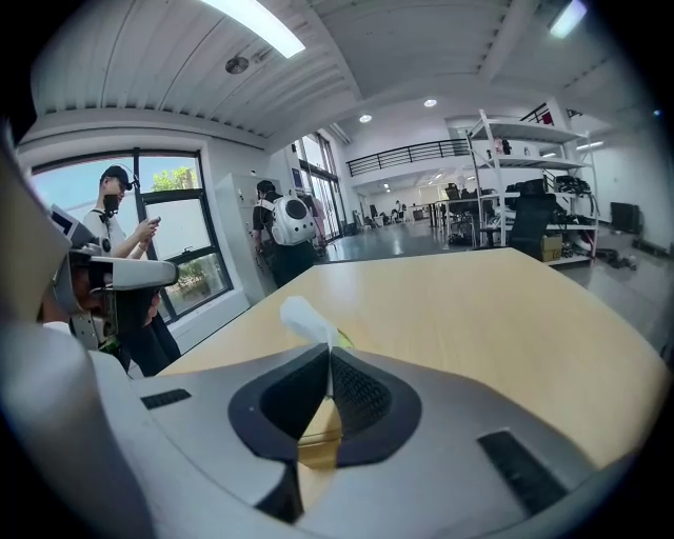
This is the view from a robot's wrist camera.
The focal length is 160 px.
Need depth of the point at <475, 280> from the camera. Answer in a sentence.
In camera coordinates, the point at <475, 280> has a depth of 36.6 cm.
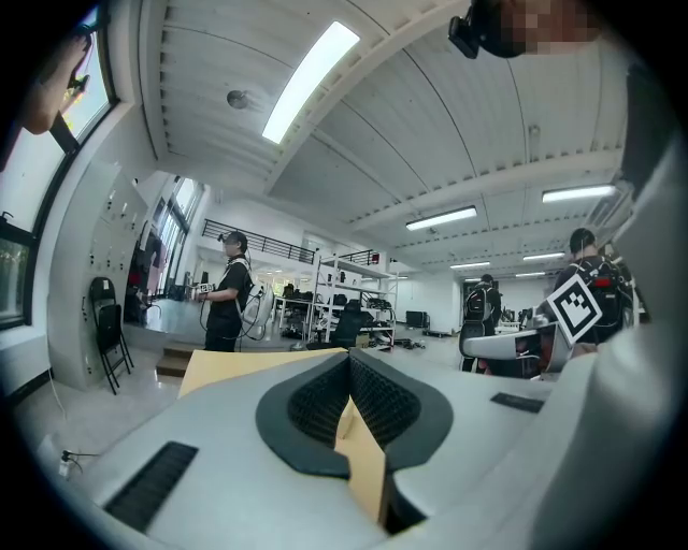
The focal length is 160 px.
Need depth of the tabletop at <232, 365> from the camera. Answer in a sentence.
In camera coordinates, the tabletop at <232, 365> has a depth of 60.2 cm.
